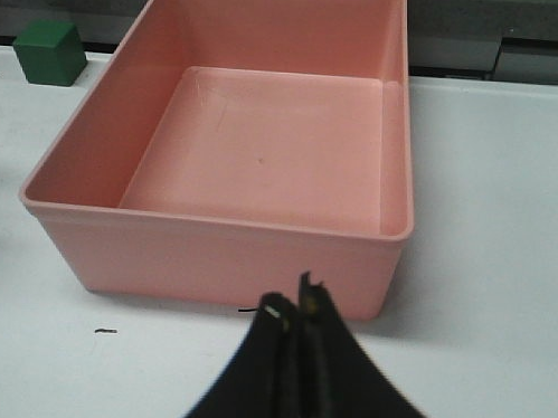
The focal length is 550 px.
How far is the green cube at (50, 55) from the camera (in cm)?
58.2
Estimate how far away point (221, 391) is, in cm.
7.7
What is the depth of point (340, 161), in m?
0.502
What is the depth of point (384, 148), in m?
0.499
